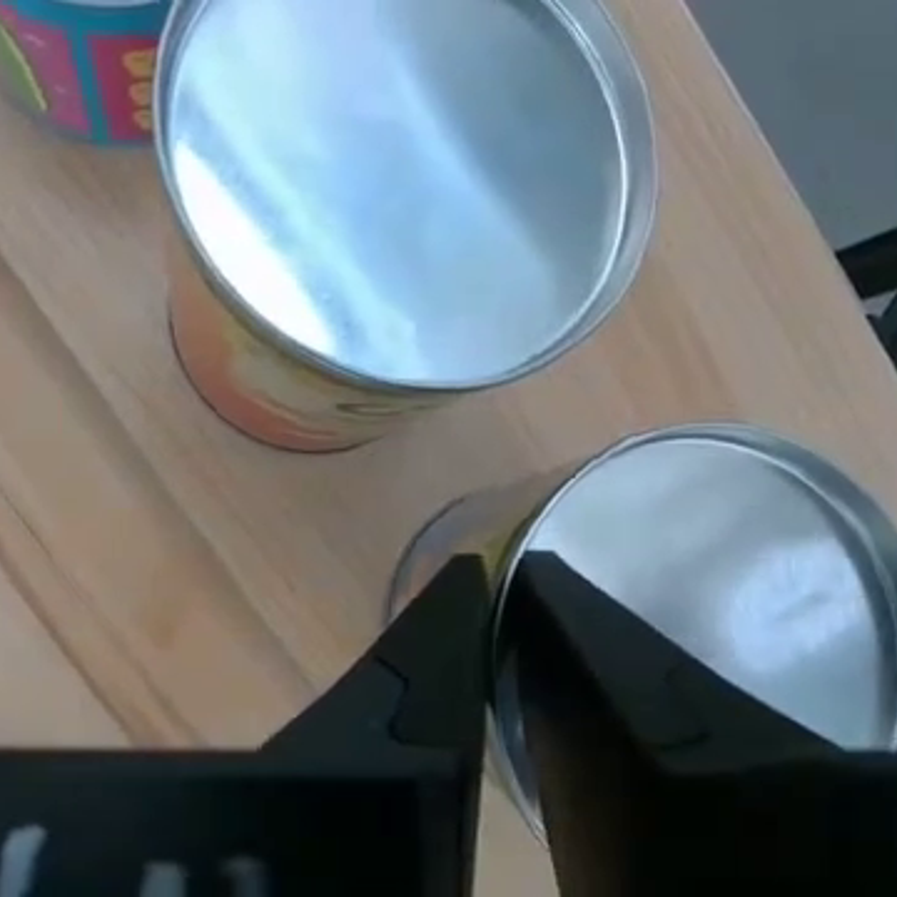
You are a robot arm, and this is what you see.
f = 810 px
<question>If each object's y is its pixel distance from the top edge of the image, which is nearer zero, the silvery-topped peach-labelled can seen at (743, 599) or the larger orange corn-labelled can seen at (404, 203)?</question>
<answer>the larger orange corn-labelled can</answer>
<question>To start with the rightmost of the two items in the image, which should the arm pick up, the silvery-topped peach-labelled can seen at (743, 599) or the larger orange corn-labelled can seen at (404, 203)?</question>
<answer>the silvery-topped peach-labelled can</answer>
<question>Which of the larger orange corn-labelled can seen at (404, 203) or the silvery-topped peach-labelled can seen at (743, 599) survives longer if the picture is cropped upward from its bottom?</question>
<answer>the larger orange corn-labelled can</answer>
